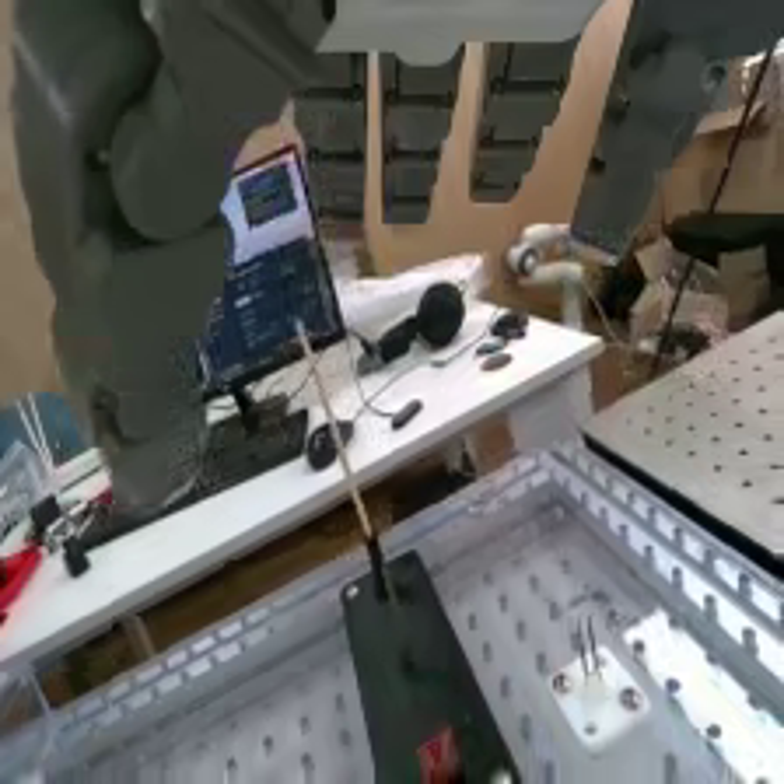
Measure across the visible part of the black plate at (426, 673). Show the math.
Physical span ≈ 7.3 cm
Opposite edges: (357, 688), (470, 665)
Apparent span = sqrt((470 - 357)^2 + (688 - 665)^2) = 115 px
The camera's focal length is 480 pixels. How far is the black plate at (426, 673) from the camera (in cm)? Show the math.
Distance from the camera = focal length * physical span / apparent span = 480 * 7.3 / 115 = 30.5 cm
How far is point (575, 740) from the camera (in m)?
0.24
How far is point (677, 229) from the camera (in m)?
2.29
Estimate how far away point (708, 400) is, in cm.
44.2
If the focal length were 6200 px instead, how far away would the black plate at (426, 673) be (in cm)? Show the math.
Distance from the camera = focal length * physical span / apparent span = 6200 * 7.3 / 115 = 393.6 cm
